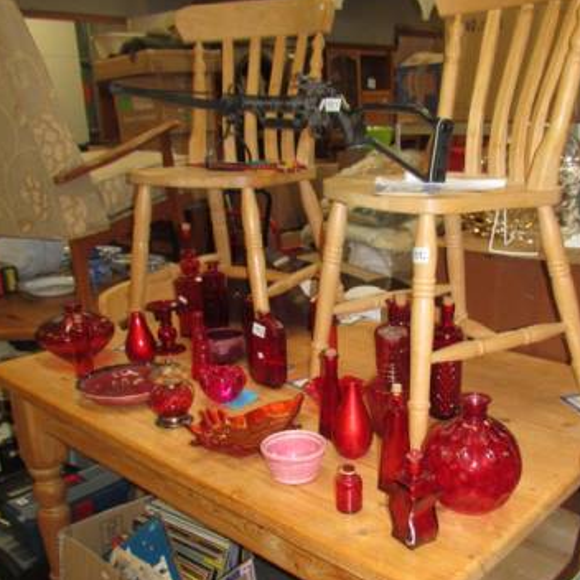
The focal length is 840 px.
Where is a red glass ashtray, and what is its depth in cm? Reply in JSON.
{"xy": [244, 427], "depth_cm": 151.7}
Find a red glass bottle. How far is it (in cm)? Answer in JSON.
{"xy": [445, 369], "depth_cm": 158.6}
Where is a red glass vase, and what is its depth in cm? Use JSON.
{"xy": [473, 458], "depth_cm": 127.6}
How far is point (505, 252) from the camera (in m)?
1.980
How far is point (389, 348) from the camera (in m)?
1.595
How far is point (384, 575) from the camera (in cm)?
119.5
